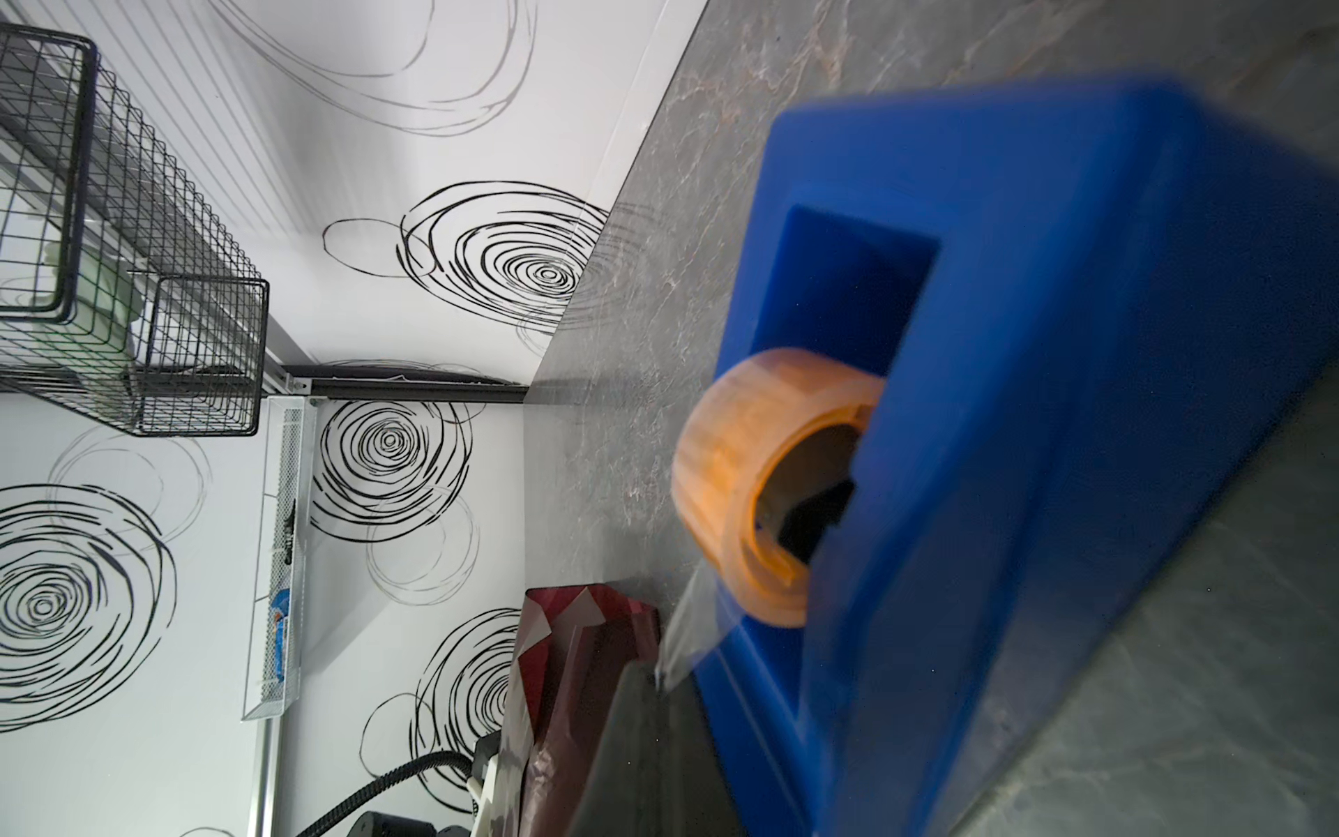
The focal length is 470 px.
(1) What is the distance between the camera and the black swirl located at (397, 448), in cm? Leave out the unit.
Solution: 89.7
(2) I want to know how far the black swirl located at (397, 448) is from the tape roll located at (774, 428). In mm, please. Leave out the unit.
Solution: 973
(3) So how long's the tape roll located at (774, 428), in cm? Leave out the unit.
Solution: 3.9
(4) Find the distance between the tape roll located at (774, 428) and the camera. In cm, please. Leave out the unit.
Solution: 7.2
